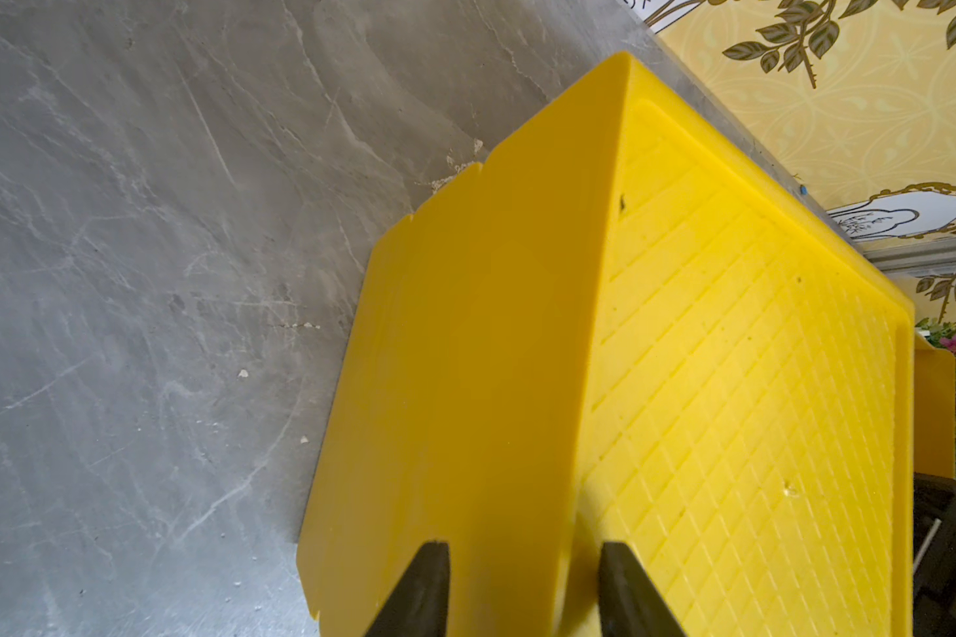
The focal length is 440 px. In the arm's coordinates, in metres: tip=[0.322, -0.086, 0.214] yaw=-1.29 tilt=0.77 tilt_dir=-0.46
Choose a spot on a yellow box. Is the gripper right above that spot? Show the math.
Yellow box: pixel (632, 354)
Where the gripper would land: (515, 568)
Error right in the picture ≈ 0.027 m
Error up in the picture ≈ 0.043 m
Picture right, in the arm's axes = (cos(yaw), sin(yaw)) = (cos(-1.29), sin(-1.29)) = (0.277, -0.961)
Picture up, in the arm's axes = (-sin(yaw), cos(yaw)) = (0.961, 0.277)
Move = error right × picture right + error up × picture up = 0.027 × (0.277, -0.961) + 0.043 × (0.961, 0.277) = (0.049, -0.014) m
New position = tip + move = (0.322, -0.086) + (0.049, -0.014) = (0.371, -0.100) m
Length of the move = √(0.049² + (-0.014)²) = 0.051 m
Lined up (within 0.02 m)? 0.051 ≥ 0.02, so no
